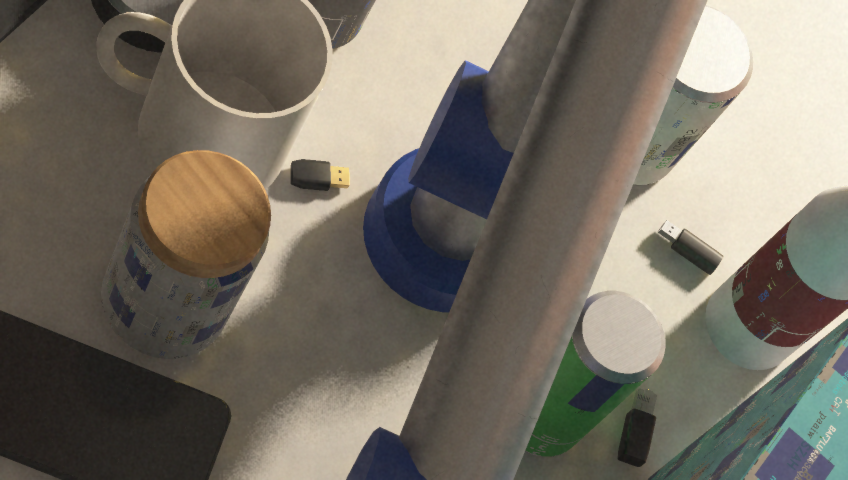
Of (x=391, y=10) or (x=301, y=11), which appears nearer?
(x=301, y=11)

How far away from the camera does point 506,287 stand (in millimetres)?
940

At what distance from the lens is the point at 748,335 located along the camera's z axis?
124.9cm

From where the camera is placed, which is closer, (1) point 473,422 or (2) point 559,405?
(1) point 473,422

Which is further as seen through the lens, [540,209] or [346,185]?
[346,185]

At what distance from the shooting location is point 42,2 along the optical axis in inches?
48.76

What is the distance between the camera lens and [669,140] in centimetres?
125.1

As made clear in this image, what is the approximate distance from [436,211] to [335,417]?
131mm

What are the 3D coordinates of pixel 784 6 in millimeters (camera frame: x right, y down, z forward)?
(242, -157, 1403)

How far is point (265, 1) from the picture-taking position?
1179 mm

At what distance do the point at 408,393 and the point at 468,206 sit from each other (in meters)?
0.131

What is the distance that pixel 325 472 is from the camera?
117.6 centimetres

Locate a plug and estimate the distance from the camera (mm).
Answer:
(691, 247), 1291 mm

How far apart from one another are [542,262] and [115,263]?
29.0 centimetres

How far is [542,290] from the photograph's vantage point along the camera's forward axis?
93.9cm

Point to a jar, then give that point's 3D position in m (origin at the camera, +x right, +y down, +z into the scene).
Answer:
[186, 254], at (-0.121, 0.007, 1.062)

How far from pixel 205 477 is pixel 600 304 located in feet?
0.776

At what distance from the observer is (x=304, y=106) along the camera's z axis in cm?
113.6

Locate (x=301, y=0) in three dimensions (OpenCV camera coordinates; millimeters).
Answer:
(-68, -133, 1162)
